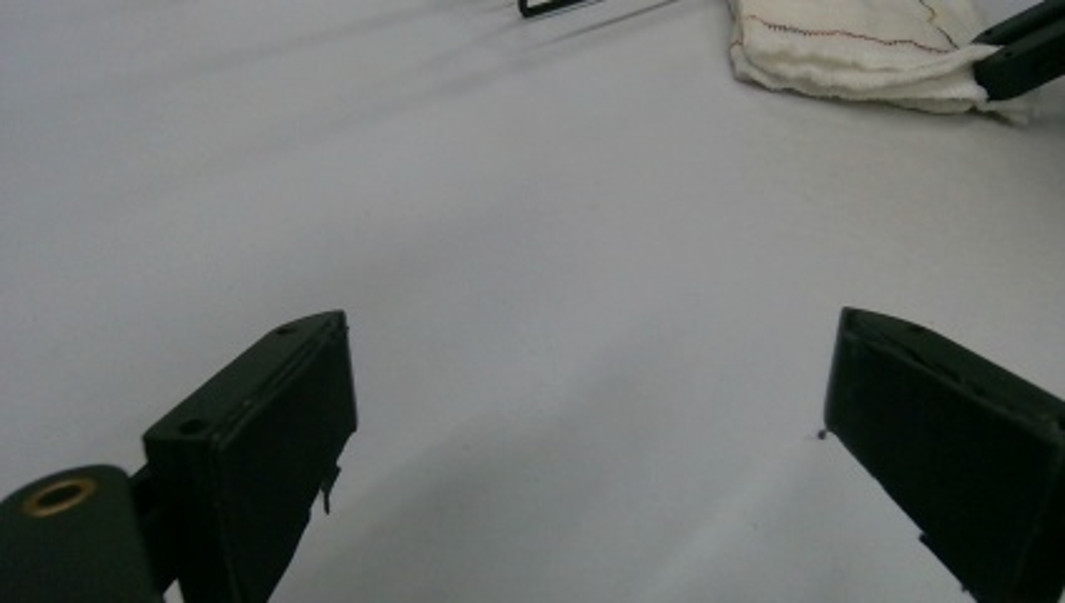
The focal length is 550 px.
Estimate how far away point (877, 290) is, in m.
0.181
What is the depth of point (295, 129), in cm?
20.1
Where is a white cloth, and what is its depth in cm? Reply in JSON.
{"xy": [837, 48], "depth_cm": 24.9}
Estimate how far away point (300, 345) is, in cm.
8.0
